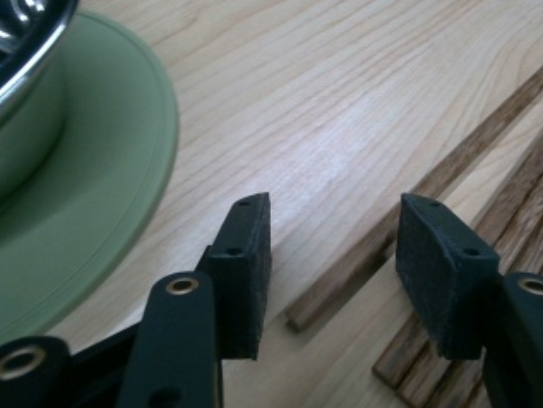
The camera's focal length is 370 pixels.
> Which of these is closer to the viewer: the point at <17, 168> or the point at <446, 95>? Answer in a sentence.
It's the point at <17, 168>.
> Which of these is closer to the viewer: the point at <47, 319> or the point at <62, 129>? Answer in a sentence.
It's the point at <47, 319>.
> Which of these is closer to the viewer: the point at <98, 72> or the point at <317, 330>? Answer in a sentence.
It's the point at <317, 330>.
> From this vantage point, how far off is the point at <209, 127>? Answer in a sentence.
The camera is 13.7 centimetres from the point at <209, 127>.
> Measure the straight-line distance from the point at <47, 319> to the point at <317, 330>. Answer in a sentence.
I get 7.3 centimetres.
